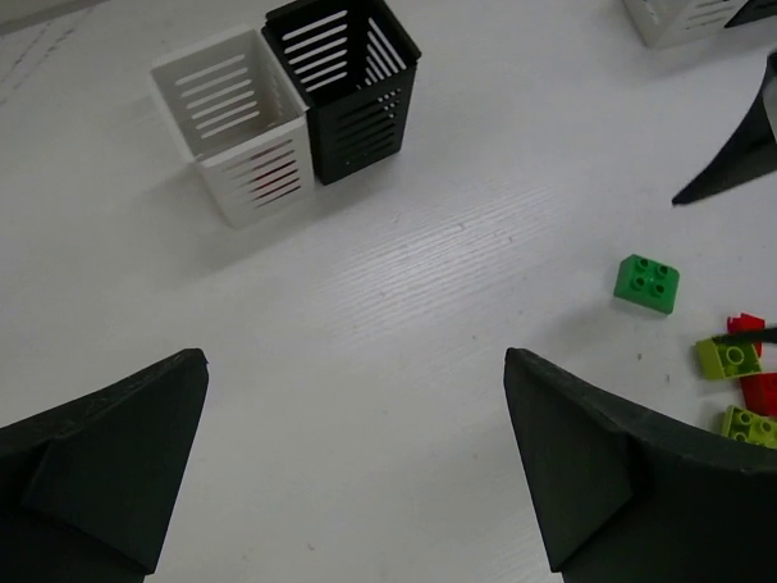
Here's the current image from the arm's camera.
Which of the gripper's sides, right or left, faces the green brick at pixel (647, 283) from the wrist camera's view? -> right
To slide the green brick at pixel (647, 283) to the nearest side edge of the photo, which way should it move, left or right? -> right
